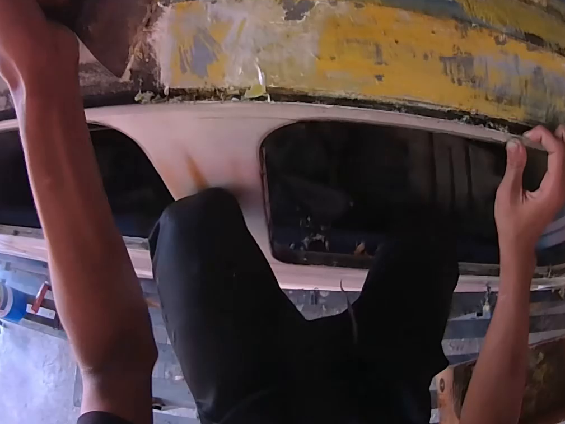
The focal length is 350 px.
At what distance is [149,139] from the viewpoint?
1.192ft

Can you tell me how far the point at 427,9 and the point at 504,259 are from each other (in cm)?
26.1

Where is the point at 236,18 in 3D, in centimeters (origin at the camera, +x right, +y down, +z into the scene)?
(-3.7, -16.3, 25.6)

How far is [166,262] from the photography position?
16.36 inches

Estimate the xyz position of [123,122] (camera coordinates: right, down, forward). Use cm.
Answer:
(-17.0, -9.9, 33.8)

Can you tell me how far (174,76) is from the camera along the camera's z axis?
11.17 inches

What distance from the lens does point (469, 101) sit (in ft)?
0.887

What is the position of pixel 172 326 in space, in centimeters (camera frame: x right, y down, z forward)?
(-14.1, 14.5, 41.0)

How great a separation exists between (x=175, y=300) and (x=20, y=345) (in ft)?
7.923

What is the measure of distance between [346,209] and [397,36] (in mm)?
636

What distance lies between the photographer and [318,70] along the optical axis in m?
0.274

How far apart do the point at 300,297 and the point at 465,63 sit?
2.319ft

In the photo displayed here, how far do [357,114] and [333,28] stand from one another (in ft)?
0.254

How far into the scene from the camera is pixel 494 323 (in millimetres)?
328

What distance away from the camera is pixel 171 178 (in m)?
0.434

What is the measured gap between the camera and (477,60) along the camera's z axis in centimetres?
25.0

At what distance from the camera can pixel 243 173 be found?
40.4cm

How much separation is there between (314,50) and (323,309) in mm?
688
